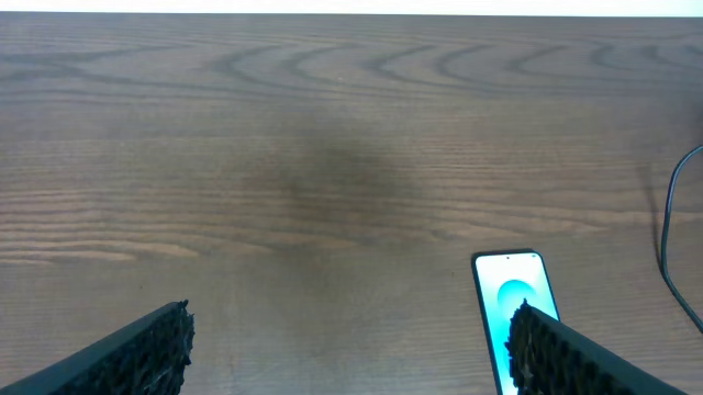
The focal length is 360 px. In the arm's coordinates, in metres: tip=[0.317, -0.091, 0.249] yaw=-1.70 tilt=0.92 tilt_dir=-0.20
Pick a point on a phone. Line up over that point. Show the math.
Phone: pixel (511, 279)
Spot straight below the gripper: (325, 358)
Gap right in the image: about 0.186 m
Gap up in the image: about 0.075 m
Image right, in the arm's axes = (cos(yaw), sin(yaw)) = (cos(-1.70), sin(-1.70)) = (-0.129, -0.992)
Image up, in the arm's axes = (-sin(yaw), cos(yaw)) = (0.992, -0.129)
Move = gap right * image right + gap up * image up = 0.186 * (-0.129, -0.992) + 0.075 * (0.992, -0.129) = (0.050, -0.194) m
Target = tip + move = (0.317, -0.091) + (0.050, -0.194) = (0.367, -0.285) m
Length of the move = sqrt(0.050^2 + (-0.194)^2) = 0.200 m
Lined up to begin with (within 0.02 m)? 0.200 >= 0.02, so no
